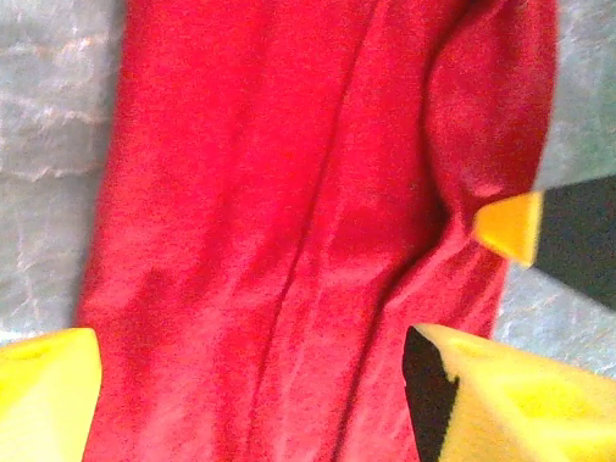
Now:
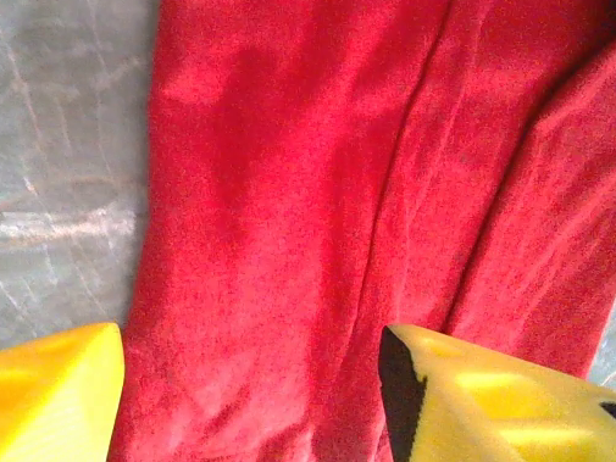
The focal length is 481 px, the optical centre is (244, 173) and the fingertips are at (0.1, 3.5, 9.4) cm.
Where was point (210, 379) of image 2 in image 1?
out of view
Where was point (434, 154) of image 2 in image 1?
[304, 331]
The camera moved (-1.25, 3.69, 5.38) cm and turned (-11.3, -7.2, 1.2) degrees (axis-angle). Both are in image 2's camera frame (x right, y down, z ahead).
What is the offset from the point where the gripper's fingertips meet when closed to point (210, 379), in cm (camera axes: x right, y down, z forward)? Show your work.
Same point in image 1: out of view, so can't triangulate
Estimated depth ≈ 18.4 cm
Right of the camera = (x - centre x) * depth / focal length = (210 - 244) * 18.4 / 481 = -1.3 cm
Down from the camera = (y - centre y) * depth / focal length = (379 - 173) * 18.4 / 481 = 7.9 cm
From the fingertips = (right, down, depth) - fingertips = (-1.3, 7.9, 18.4) - (0.1, 3.5, 9.4) = (-1.4, 4.4, 9.0) cm
Would closing now pinch that exact spot? no
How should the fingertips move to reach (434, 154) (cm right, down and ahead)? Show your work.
Same point in image 1: (304, 331)
Lens distortion: small
With the camera's turn undone = (304, 331) rotated by (11.3, 7.2, -1.2) degrees = (365, 232)
Parallax in y = 232 - 154 = 78 px
Pixels from centre = 232 - 173 = 59 px
Depth = (focal length * move down - pixels from centre * move ahead) / parallax = (481 * 3.69 - 59 * 5.38) / 78 = (1774.89 - 317.42) / 78 = 1457.47 / 78 = 18.7 cm
Right of the camera = (x - centre x) * depth / focal length = (434 - 244) * 18.7 / 481 = 7.4 cm
Down from the camera = (y - centre y) * depth / focal length = (154 - 173) * 18.7 / 481 = -0.7 cm
From the fingertips = (right, down, depth) - fingertips = (7.4, -0.7, 18.7) - (0.1, 3.5, 9.4) = (7.3, -4.2, 9.3) cm
Would closing now pinch that exact spot? no
